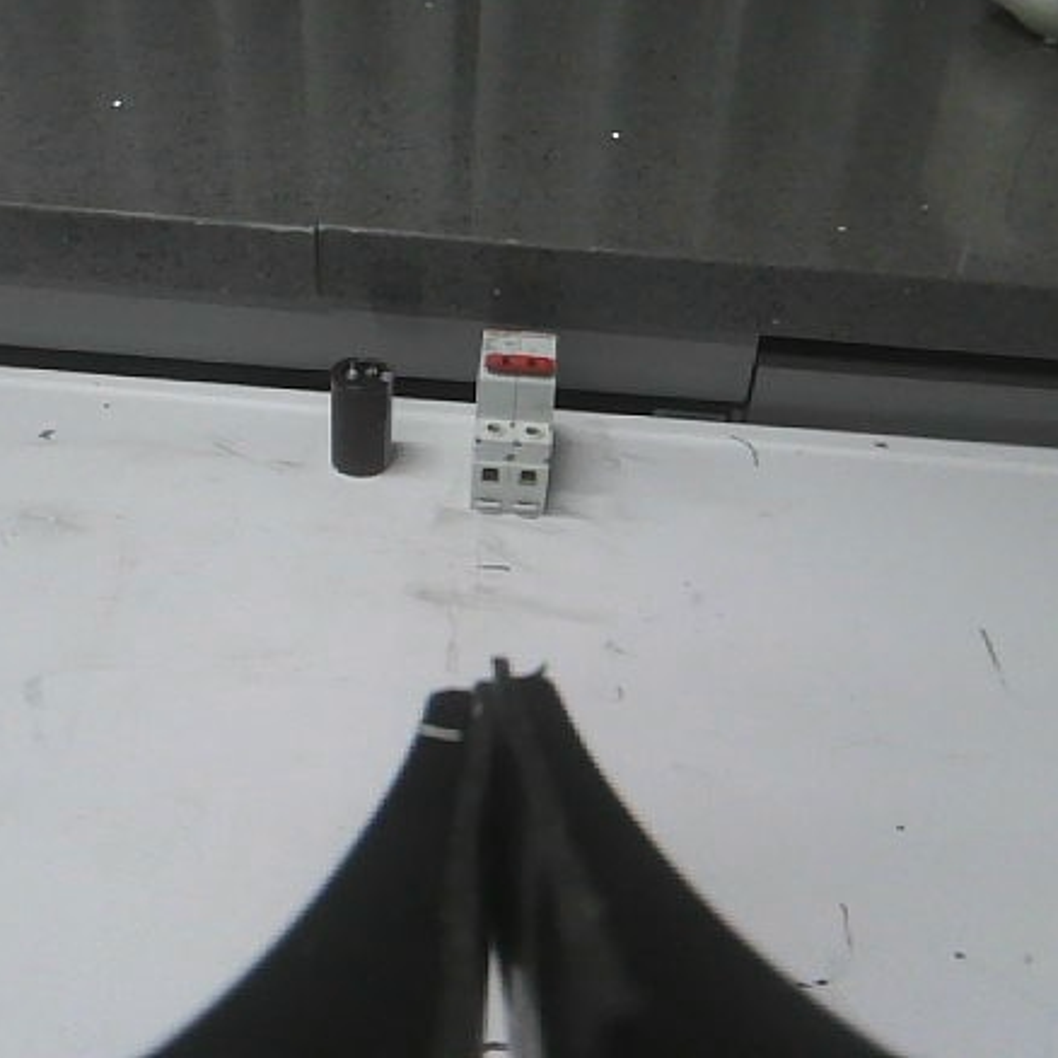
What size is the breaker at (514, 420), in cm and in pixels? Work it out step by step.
Real size ~ 8.3 cm
Opposite edges: (509, 510), (519, 331)
Size in pixels = sqrt((519 - 509)**2 + (510 - 331)**2) = 179 px
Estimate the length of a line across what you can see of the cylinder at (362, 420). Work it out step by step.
Real size ~ 5.7 cm
Opposite edges: (362, 358), (362, 474)
Size in pixels = 474 - 358 = 116 px
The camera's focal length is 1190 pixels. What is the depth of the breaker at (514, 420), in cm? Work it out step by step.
Distance = focal length * real size / size in pixels = 1190 * 8.3 / 179 = 55.2 cm
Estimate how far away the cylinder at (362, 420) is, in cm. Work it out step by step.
Distance = focal length * real size / size in pixels = 1190 * 5.7 / 116 = 58.5 cm
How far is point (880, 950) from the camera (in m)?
0.379
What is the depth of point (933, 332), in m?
0.581
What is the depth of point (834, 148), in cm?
70.5
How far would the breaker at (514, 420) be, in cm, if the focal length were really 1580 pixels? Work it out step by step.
Distance = focal length * real size / size in pixels = 1580 * 8.3 / 179 = 73.3 cm
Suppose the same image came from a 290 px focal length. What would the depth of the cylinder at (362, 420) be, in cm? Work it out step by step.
Distance = focal length * real size / size in pixels = 290 * 5.7 / 116 = 14.2 cm
